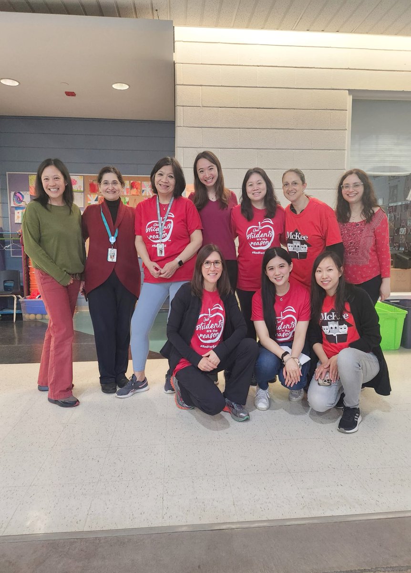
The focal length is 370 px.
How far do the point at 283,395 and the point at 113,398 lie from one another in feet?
3.76

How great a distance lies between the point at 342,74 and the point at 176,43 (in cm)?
171

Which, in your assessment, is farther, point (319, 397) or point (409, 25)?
point (409, 25)

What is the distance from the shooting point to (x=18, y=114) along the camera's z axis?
18.3 ft

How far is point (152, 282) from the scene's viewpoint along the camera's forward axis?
2436 millimetres

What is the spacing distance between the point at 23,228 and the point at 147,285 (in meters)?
0.82

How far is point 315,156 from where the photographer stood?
3.92 m

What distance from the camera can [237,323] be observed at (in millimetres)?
2271

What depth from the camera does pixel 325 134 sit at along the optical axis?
12.8ft

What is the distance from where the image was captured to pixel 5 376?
9.52 ft

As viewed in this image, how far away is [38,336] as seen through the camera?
425cm

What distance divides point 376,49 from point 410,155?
3.83ft

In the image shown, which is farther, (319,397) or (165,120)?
(165,120)

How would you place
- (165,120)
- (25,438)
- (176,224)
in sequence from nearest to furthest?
(25,438) → (176,224) → (165,120)

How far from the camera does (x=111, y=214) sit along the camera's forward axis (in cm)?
247

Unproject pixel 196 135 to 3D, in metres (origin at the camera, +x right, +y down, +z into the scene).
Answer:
(-0.09, -1.52, 3.77)

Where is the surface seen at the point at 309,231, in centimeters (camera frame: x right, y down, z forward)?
(66, -35, 237)

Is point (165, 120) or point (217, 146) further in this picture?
point (165, 120)

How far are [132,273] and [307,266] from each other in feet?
3.79

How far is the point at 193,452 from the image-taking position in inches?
73.0

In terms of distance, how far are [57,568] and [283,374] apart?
145 centimetres

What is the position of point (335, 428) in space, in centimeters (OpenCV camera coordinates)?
(74, 80, 211)

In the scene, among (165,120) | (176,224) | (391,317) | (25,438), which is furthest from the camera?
(165,120)
